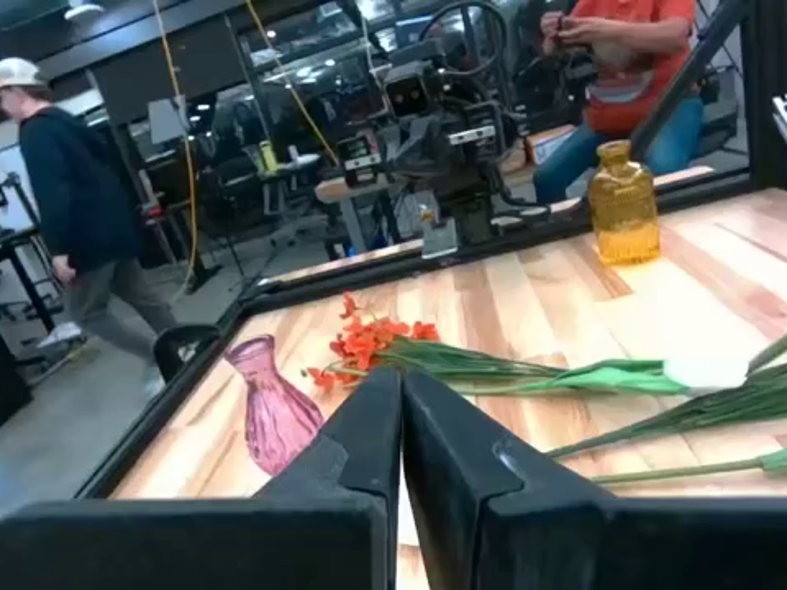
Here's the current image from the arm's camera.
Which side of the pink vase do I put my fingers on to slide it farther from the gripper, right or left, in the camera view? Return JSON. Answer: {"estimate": "right"}
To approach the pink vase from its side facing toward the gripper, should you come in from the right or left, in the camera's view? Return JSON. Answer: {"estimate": "right"}
